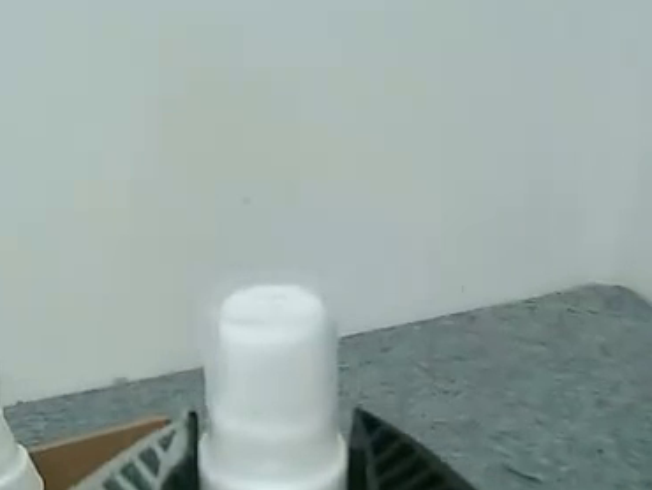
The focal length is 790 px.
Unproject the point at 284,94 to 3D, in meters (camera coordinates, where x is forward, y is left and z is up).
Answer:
(0.588, 0.030, 0.110)

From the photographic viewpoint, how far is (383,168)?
0.657 metres

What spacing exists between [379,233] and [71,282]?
26.2cm

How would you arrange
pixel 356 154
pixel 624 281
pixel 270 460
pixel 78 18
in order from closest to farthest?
1. pixel 270 460
2. pixel 78 18
3. pixel 356 154
4. pixel 624 281

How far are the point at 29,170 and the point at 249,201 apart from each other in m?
0.162

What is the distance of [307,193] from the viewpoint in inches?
24.69

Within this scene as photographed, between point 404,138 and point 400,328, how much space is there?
0.568 ft

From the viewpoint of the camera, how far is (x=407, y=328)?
71.9cm

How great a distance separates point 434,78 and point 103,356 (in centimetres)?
34.0

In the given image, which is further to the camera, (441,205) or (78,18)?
(441,205)

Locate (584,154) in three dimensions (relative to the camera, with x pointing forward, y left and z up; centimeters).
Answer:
(77.9, -24.7, 8.6)

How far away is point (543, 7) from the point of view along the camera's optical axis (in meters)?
0.683

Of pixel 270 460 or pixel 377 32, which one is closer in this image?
pixel 270 460

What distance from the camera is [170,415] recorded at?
0.545 metres

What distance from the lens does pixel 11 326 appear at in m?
0.533

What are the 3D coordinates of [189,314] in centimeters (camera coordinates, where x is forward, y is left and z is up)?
(60.3, 10.5, -5.3)

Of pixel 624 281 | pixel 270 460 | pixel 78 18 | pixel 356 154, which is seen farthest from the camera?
pixel 624 281

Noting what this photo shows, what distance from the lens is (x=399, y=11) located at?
24.14 inches

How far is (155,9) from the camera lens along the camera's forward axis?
520mm

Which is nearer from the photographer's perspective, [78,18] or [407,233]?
[78,18]

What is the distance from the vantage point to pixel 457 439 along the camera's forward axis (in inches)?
21.54

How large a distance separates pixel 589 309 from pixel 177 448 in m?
0.738

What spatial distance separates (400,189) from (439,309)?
5.41 inches
